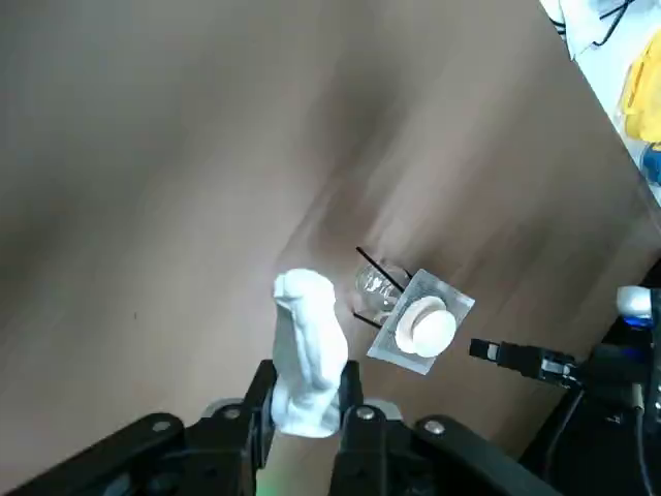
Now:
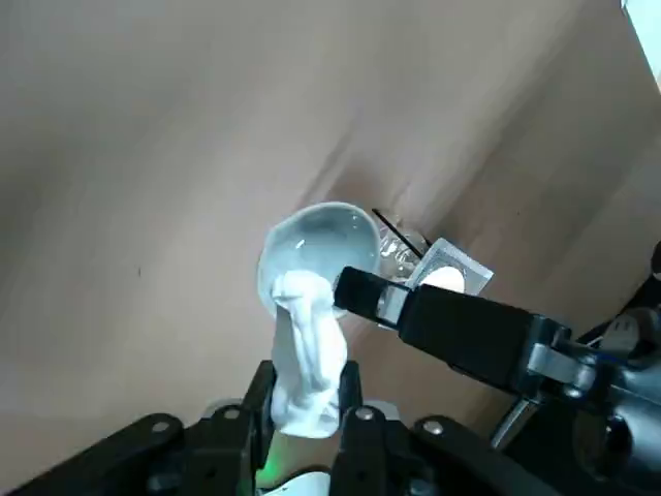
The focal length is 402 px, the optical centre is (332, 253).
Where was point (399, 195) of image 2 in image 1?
[381, 233]
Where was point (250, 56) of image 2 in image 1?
[239, 115]
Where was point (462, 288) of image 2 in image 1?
[443, 319]
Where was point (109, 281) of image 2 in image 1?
[108, 325]
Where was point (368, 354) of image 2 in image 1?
hidden
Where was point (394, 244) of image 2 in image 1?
[378, 280]
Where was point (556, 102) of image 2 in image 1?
[521, 143]
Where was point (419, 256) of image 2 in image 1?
[402, 290]
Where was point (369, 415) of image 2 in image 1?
on the gripper
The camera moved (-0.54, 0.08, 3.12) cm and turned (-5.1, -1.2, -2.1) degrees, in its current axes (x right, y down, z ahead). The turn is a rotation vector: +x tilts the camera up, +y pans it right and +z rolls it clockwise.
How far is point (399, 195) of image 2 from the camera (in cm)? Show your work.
In image 1: (381, 233)
Lens distortion: small
With the camera's turn undone = (381, 233) rotated by (5.1, 1.2, 2.1) degrees = (391, 199)
Shift in x = 391 - 399 = -8 px, too small to triangulate
Estimated depth: about 54.3 cm
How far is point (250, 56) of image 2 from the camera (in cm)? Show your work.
In image 1: (239, 115)
Lens distortion: small
With the camera's turn undone = (239, 115) rotated by (5.1, 1.2, 2.1) degrees = (251, 71)
Shift in y = 71 - 56 = 15 px
Pixels from centre = 71 - 253 = -182 px
Depth = (focal length * move down - pixels from centre * move ahead) / shift = (402 * 0.08 - (-182) * 3.12) / 15 = (32.16 - (-567.84)) / 15 = 600 / 15 = 40.0 cm
